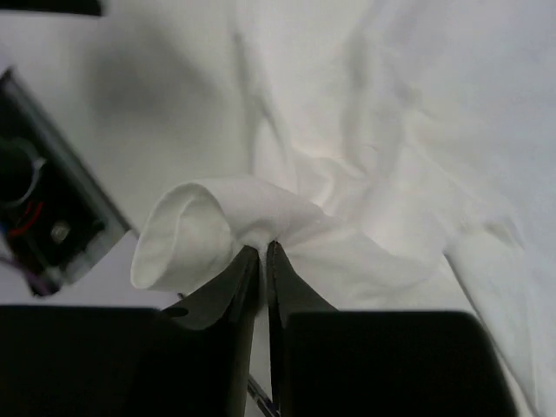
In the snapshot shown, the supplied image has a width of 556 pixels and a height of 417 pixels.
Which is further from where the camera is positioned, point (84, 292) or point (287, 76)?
point (84, 292)

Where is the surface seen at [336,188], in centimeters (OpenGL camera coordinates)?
(4.8, 2.1, -27.8)

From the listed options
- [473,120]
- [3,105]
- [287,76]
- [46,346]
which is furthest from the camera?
[3,105]

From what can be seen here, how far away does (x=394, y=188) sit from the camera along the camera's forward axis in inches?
10.55

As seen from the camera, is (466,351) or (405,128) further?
(405,128)

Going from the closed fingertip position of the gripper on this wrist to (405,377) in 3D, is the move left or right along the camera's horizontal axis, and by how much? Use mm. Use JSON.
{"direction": "right", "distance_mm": 18}

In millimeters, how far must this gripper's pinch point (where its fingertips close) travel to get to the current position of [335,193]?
143

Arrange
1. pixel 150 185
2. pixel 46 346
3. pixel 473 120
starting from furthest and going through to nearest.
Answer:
pixel 150 185 > pixel 473 120 > pixel 46 346

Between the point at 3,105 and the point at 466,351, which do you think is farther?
the point at 3,105

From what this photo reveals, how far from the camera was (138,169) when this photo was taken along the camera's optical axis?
0.33 meters

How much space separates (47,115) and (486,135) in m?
0.42

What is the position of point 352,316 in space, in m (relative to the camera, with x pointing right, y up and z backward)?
(0.007, -0.010, -0.034)

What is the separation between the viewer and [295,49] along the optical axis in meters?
0.30

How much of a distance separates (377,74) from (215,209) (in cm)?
20.8

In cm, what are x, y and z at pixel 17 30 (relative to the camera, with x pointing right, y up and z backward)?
(-29.2, 20.5, -37.8)

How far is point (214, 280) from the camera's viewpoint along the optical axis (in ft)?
0.33

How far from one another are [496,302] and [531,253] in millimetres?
43

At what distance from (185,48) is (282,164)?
153 millimetres

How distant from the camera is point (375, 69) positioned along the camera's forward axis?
0.28 meters

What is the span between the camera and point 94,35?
352mm

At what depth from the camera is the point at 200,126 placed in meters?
0.31

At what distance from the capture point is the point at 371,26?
282 mm

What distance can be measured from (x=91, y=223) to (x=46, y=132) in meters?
0.12

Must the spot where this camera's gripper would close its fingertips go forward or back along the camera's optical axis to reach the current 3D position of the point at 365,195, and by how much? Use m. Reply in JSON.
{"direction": "forward", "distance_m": 0.123}

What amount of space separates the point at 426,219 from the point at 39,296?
0.37 m

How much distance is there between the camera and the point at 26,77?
0.37 meters

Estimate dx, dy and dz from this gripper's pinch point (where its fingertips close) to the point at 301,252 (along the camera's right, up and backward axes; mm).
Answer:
(20, -6, -52)
